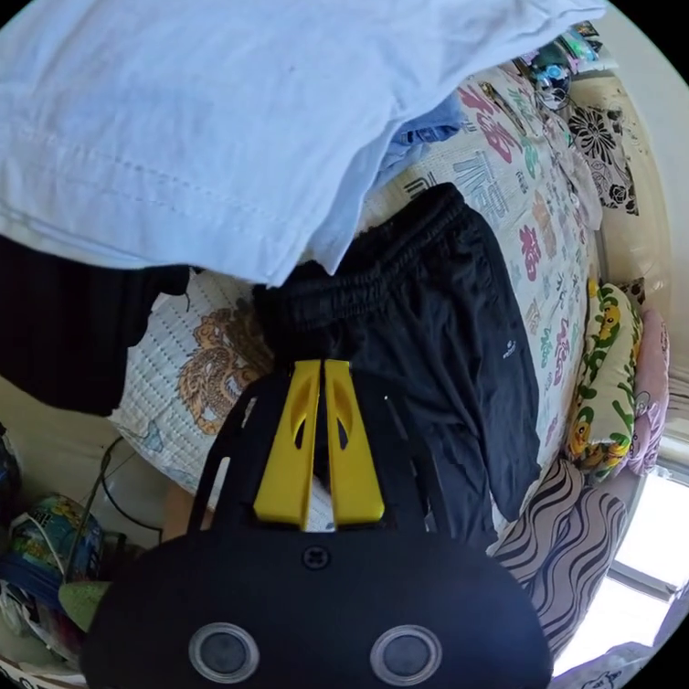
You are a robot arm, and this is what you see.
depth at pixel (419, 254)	28.7cm
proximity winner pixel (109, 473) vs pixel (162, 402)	pixel (162, 402)
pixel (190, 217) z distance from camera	5.2cm
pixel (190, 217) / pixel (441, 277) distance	30.0cm
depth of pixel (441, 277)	30.2cm
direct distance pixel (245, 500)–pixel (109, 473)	96.5cm
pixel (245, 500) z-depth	5.9cm
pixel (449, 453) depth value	38.5cm
